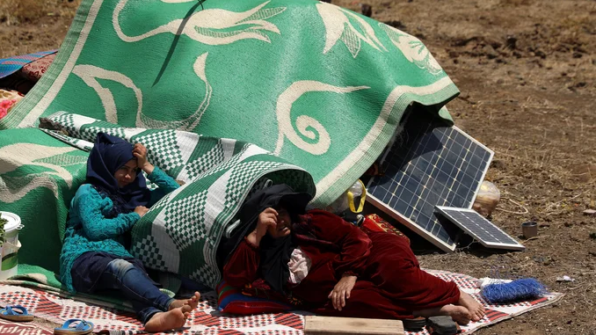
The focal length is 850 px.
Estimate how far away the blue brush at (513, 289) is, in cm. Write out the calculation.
Opposite edges: (481, 295), (545, 287)
Actual size across the view ≈ 31.7 cm
Size in the image = √((545 − 481)² + (295 − 287)²) = 64 px
Depth = focal length × actual size / size in the image = 850 × 31.7 / 64 = 421.0 cm
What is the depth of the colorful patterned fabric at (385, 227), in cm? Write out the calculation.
Opposite edges: (363, 221), (409, 238)
Actual size across the view ≈ 28.9 cm
Size in the image = √((409 − 363)² + (238 − 221)²) = 49 px
Depth = focal length × actual size / size in the image = 850 × 28.9 / 49 = 501.3 cm
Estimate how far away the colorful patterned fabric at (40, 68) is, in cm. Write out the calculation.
Opposite edges: (19, 71), (56, 53)
Actual size across the view ≈ 28.9 cm
Size in the image = √((56 − 19)² + (71 − 53)²) = 41 px
Depth = focal length × actual size / size in the image = 850 × 28.9 / 41 = 599.1 cm
